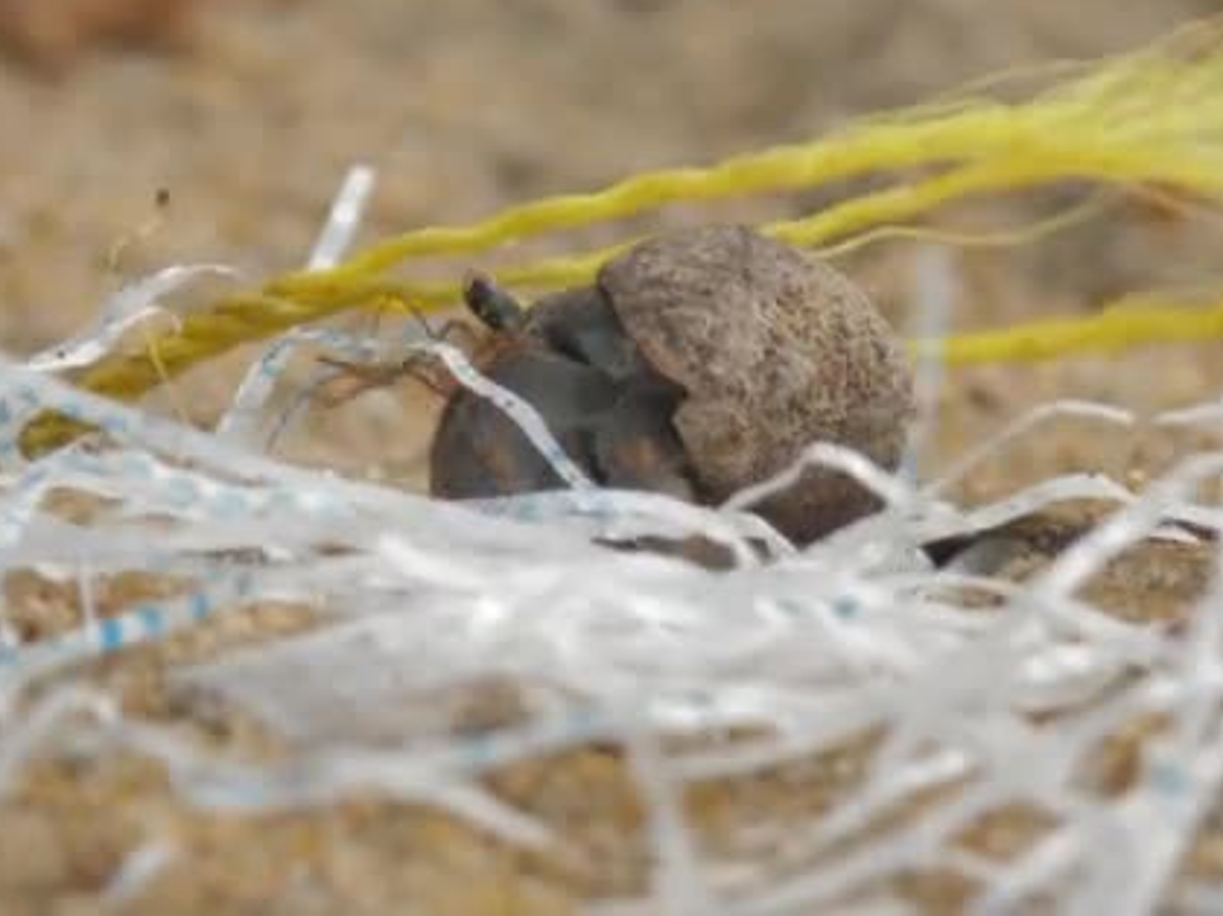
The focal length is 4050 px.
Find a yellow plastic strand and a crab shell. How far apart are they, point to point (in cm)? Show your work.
Yellow plastic strand: pixel (973, 147), depth: about 25.1 cm
Crab shell: pixel (690, 383), depth: about 23.6 cm
Difference across the image: about 2.3 cm
Depth difference = 25.1 - 23.6 = 1.5 cm
Distance = sqrt(difference across the image^2 + depth difference^2) = sqrt(2.3^2 + 1.5^2) = 2.7 cm
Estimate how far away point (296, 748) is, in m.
0.21
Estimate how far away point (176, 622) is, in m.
0.22
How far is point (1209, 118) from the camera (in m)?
0.26
